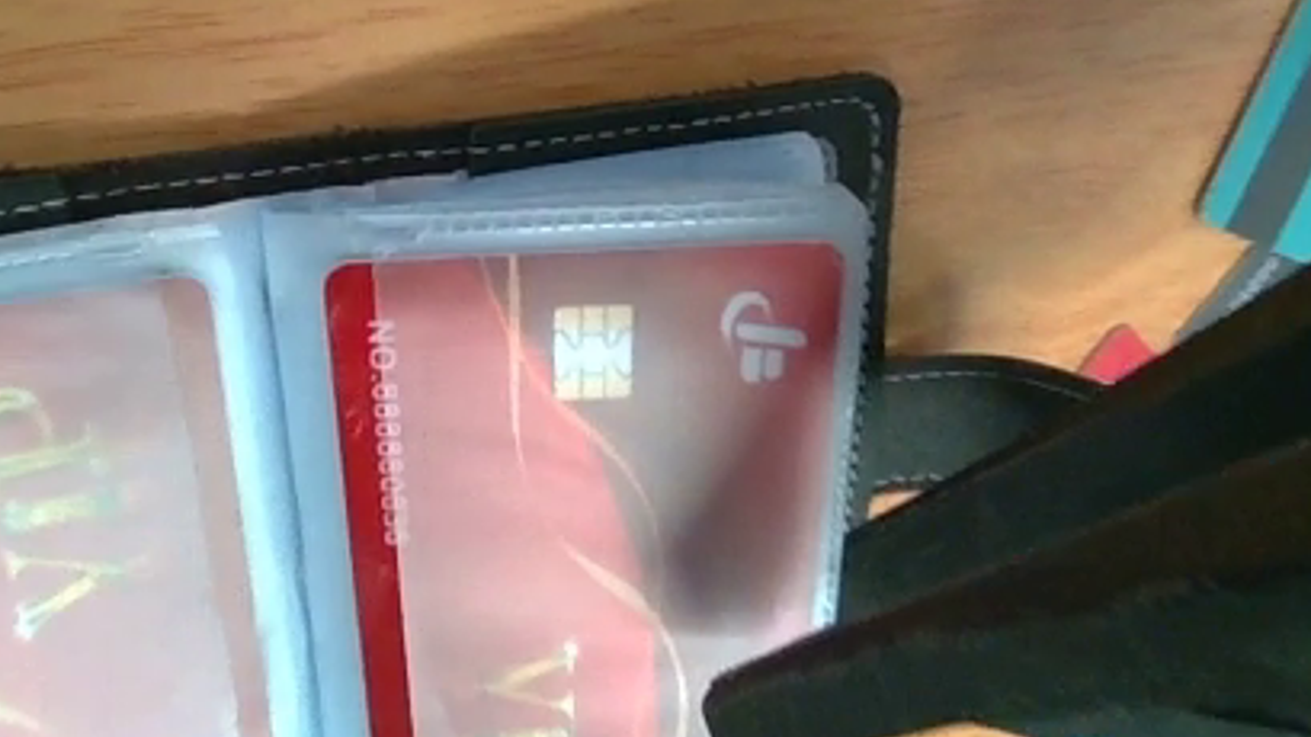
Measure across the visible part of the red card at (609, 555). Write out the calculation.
Actual span ≈ 5.7 cm
Edge pixels: (356, 571), (827, 542)
Span in pixels = sqrt((827 - 356)^2 + (571 - 542)^2) = 472 px
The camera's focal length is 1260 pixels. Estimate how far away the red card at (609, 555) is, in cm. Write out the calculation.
Distance from the camera = focal length * actual span / span in pixels = 1260 * 5.7 / 472 = 15.2 cm
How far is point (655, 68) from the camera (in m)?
0.146
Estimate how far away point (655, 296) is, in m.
0.135
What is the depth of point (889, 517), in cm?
14.8
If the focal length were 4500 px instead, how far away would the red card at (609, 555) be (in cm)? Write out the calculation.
Distance from the camera = focal length * actual span / span in pixels = 4500 * 5.7 / 472 = 54.3 cm
